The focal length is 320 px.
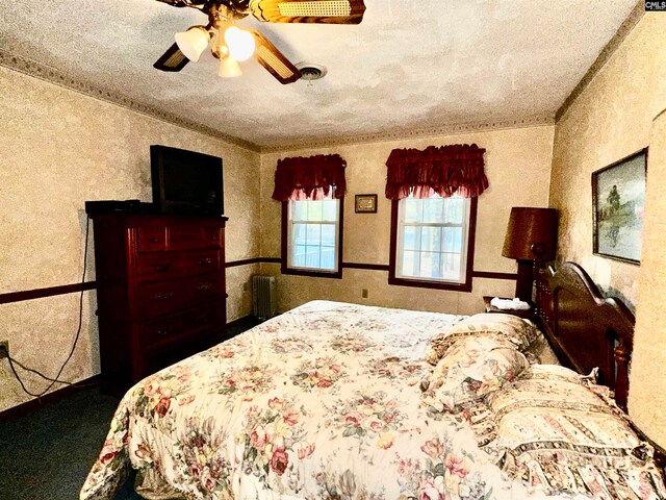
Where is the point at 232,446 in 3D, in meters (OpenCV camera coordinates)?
(-0.39, 0.77, 1.23)

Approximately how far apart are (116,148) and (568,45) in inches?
139

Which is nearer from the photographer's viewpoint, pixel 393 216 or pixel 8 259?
pixel 8 259

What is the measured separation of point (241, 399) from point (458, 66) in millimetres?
2443

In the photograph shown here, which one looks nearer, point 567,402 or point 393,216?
point 567,402

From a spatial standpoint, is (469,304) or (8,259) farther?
(469,304)

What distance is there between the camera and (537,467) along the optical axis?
0.94 metres

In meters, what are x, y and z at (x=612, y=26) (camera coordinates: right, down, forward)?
(1.52, -1.22, 1.72)

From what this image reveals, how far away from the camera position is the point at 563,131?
2.86 m

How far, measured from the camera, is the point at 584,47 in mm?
1929

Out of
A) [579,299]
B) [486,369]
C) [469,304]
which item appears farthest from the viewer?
[469,304]

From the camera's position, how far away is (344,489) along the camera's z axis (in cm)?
107

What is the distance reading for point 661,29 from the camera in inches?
53.5

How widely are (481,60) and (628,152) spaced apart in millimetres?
1056

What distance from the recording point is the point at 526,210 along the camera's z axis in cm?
269

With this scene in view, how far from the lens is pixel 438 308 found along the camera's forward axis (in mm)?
3785

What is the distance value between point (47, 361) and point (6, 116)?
5.95 feet

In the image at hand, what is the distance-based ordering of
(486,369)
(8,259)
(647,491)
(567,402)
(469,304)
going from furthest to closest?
(469,304) > (8,259) > (486,369) > (567,402) > (647,491)

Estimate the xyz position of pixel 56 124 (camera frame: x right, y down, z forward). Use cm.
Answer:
(-213, -97, 244)

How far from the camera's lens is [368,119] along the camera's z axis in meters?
3.35

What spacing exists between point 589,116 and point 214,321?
11.7 feet

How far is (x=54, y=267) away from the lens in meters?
2.48

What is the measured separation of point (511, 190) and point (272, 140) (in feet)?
9.73
